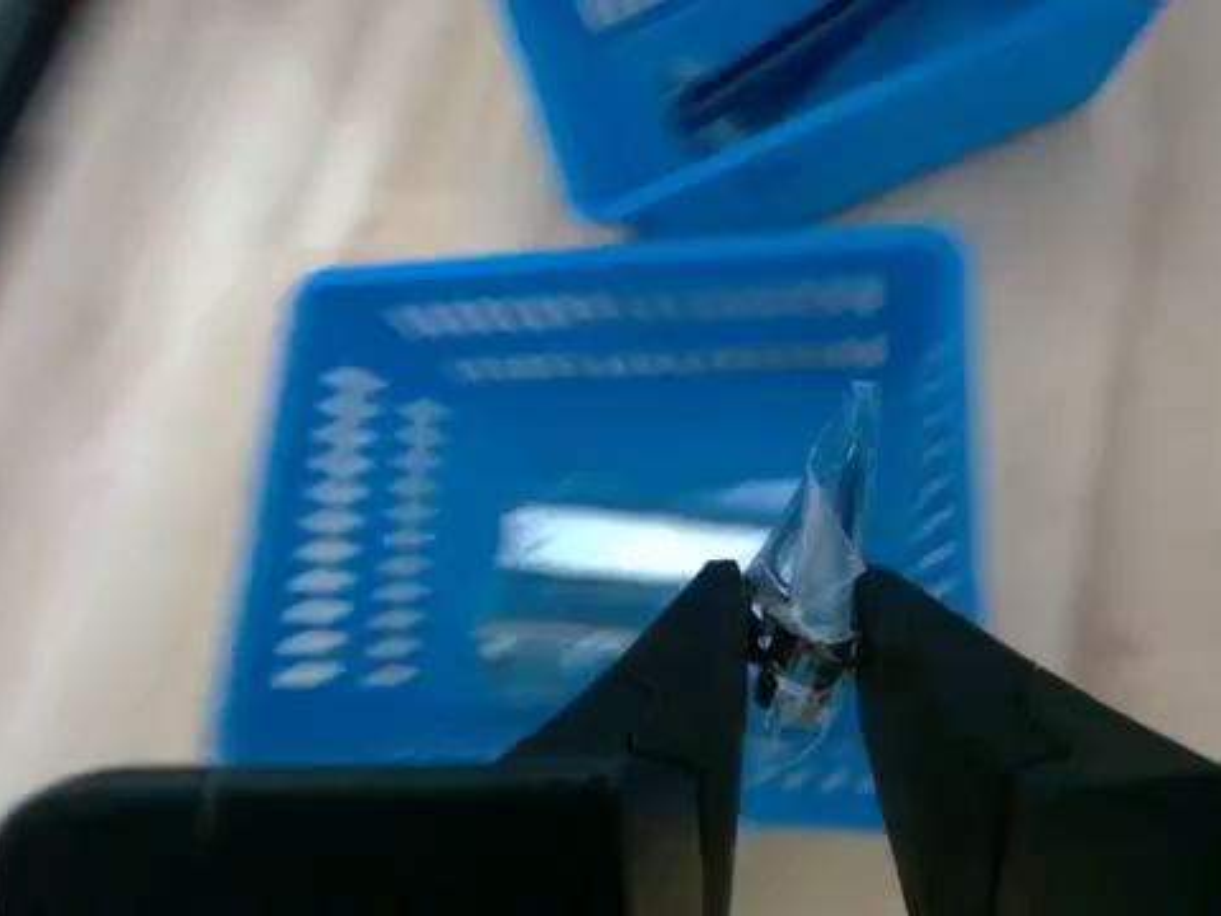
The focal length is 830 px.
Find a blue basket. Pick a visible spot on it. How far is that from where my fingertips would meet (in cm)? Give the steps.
Where the fingertips would meet: at (803, 610), depth ~ 11.0 cm
Blue basket: at (614, 377), depth ~ 21.9 cm
Ahead = object depth - fingertip depth = 21.9 - 11.0 = 10.9 cm
Right of the fingertips ~ -4.0 cm
Down from the fingertips ~ -4.2 cm
Straight-line distance = sqrt(ahead**2 + right**2 + down**2) = sqrt(10.9**2 + (-4.0)**2 + (-4.2)**2) = 12.3 cm
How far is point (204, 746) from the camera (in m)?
0.23
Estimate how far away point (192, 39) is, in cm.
30.5
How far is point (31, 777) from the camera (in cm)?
23.9
